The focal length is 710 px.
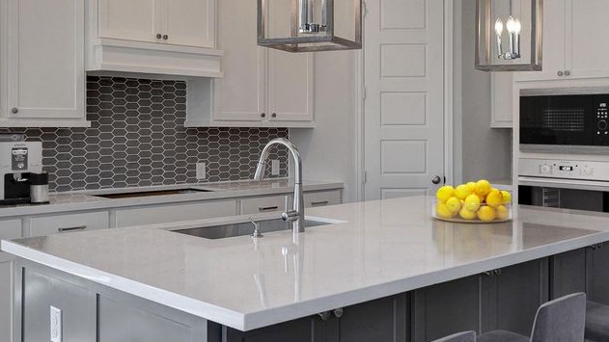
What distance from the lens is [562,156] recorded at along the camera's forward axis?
4.69 meters

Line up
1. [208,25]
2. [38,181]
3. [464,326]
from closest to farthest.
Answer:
[464,326] < [38,181] < [208,25]

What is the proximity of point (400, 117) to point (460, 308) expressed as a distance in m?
2.85

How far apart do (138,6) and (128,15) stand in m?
0.09

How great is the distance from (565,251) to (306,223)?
3.55 ft

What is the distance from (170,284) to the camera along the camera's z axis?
6.10 ft

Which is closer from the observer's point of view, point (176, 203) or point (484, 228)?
point (484, 228)

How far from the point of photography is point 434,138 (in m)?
5.20

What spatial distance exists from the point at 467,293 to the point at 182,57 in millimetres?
2714

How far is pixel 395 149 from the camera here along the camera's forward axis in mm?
5246

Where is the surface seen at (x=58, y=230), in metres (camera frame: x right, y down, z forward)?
(-1.30, 0.31, 3.91)

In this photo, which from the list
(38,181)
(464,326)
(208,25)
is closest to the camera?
(464,326)

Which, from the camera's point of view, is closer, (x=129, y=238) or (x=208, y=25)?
(x=129, y=238)

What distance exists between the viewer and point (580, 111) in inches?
179

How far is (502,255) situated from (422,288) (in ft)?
0.96

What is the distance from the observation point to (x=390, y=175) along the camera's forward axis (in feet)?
17.2

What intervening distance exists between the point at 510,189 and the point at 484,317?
105 inches

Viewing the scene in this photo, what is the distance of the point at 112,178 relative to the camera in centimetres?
476

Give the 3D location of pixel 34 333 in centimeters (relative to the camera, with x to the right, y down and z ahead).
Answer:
(-93, 56, 258)

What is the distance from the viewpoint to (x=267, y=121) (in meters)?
5.19

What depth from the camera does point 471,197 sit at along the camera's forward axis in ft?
9.71

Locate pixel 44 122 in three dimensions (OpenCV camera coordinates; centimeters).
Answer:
(-145, -27, 409)

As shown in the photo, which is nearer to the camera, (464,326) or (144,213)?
(464,326)
